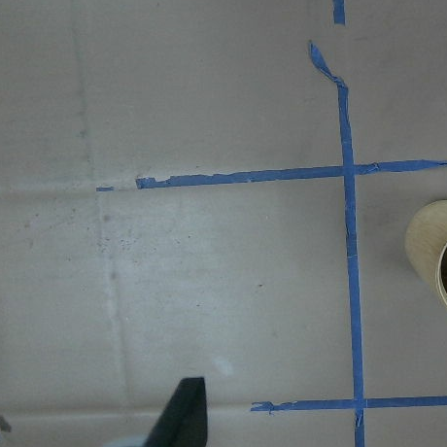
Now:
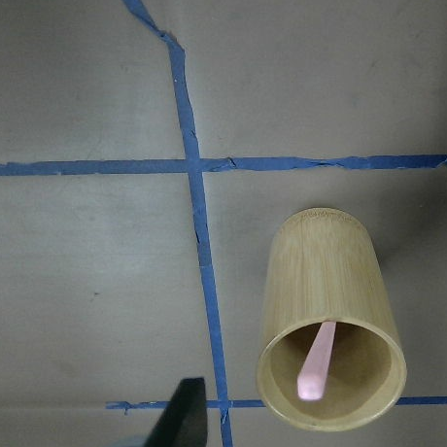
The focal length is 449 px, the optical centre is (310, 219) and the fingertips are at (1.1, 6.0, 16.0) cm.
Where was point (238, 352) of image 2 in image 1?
[375, 343]
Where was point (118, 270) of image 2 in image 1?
[281, 262]
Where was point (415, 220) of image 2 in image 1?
out of view
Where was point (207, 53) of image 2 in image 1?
[363, 89]
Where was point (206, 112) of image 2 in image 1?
[360, 130]
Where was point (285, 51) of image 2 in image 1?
[416, 85]
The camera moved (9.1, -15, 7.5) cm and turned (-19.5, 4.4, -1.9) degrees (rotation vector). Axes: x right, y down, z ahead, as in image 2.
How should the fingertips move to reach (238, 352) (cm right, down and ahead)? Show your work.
In image 1: (375, 343)
Lens distortion: small
Without the rotation = (375, 343) rotated by (19.5, -4.4, 1.9) degrees = (337, 188)
Parallax in y = 188 - 352 = -164 px
Pixels from centre = 188 - 219 = -31 px
Depth = (focal length × move down - pixels from centre × move ahead) / parallax = (449 × (-15) - (-31) × 7.5) / (-164) = (-6735 - (-232.5)) / (-164) = -6502.5 / (-164) = 39.6 cm
Right of the camera = (x - centre x) × depth / focal length = (238 - 310) × 39.6 / 449 = -6.4 cm
Down from the camera = (y - centre y) × depth / focal length = (352 - 219) × 39.6 / 449 = 11.7 cm
From the fingertips = (right, down, depth) - fingertips = (-6.4, 11.7, 39.6) - (1.1, 6.0, 16.0) = (-7.5, 5.7, 23.6) cm
Would closing now pinch that exact spot? no
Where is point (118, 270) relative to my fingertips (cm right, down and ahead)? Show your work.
In image 1: (281, 262)
Lens distortion: small
Without the rotation = (281, 262) rotated by (19.5, -4.4, 1.9) degrees = (246, 105)
Parallax in y = 105 - 270 = -165 px
Pixels from centre = 105 - 219 = -114 px
Depth = (focal length × move down - pixels from centre × move ahead) / parallax = (449 × (-15) - (-114) × 7.5) / (-165) = (-6735 - (-855)) / (-165) = -5880 / (-165) = 35.6 cm
Right of the camera = (x - centre x) × depth / focal length = (118 - 310) × 35.6 / 449 = -15.2 cm
Down from the camera = (y - centre y) × depth / focal length = (270 - 219) × 35.6 / 449 = 4.0 cm
From the fingertips = (right, down, depth) - fingertips = (-15.2, 4.0, 35.6) - (1.1, 6.0, 16.0) = (-16.3, -2.0, 19.6) cm
Would closing now pinch that exact spot? no
